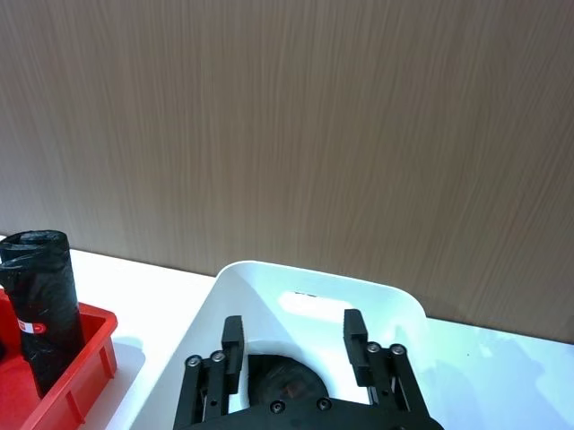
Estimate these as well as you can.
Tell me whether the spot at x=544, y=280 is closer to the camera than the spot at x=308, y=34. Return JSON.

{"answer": false}

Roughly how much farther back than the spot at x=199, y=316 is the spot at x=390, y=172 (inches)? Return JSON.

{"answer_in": 3.0}

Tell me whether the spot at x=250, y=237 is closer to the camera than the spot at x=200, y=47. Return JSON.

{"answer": false}

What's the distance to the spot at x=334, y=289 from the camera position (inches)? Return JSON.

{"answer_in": 13.8}

